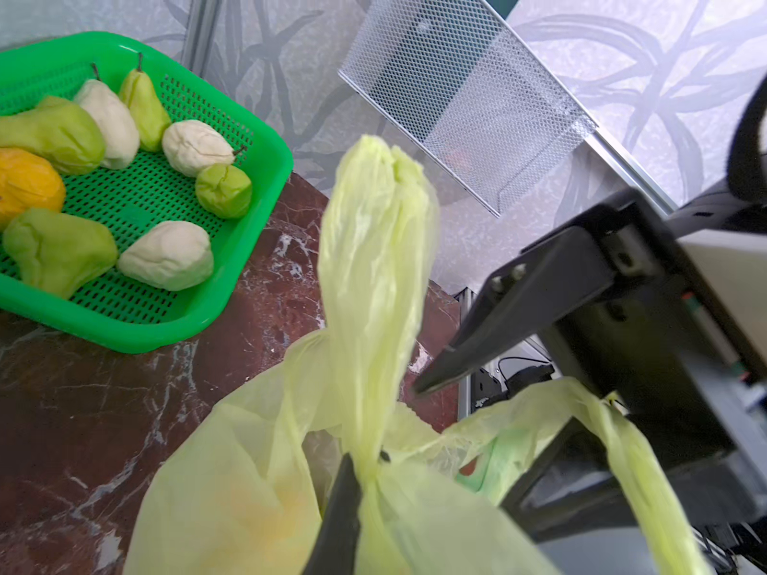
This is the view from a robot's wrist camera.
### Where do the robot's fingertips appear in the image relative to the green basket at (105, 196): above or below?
below

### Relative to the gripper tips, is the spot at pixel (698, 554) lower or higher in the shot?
lower

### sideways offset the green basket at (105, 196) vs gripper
left by 12.2 inches

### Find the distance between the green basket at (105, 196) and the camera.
15.0 inches

